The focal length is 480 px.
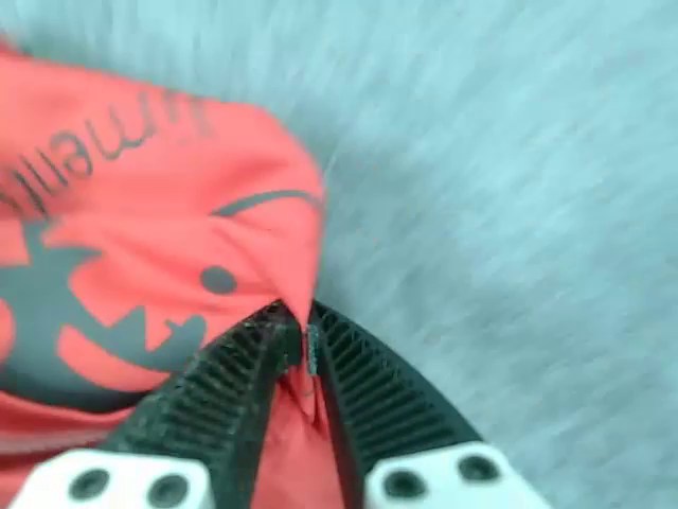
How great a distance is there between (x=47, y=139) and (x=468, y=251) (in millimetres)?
148

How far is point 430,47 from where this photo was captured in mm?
178

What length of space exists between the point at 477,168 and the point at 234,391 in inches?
5.01

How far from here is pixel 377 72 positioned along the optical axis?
0.181m

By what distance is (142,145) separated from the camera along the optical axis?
0.145 m

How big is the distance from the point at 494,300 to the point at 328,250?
6.7 cm

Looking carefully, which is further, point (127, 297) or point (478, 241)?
point (478, 241)

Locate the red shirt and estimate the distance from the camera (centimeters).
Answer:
(138, 222), 15.0 centimeters

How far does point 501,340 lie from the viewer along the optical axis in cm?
18.8

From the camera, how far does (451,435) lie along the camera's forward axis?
0.285ft

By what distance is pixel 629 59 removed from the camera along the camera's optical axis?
17.6 centimetres

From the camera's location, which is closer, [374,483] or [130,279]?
[374,483]

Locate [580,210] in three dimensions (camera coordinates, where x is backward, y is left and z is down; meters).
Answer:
(-0.182, -0.093, -0.014)

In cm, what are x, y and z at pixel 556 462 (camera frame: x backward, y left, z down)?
(-19.3, -8.9, 8.6)

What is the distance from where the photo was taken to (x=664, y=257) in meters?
0.183

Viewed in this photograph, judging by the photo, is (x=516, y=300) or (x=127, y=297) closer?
(x=127, y=297)

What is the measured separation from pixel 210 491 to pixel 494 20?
0.575 feet

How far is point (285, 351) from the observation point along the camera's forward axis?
0.422 feet
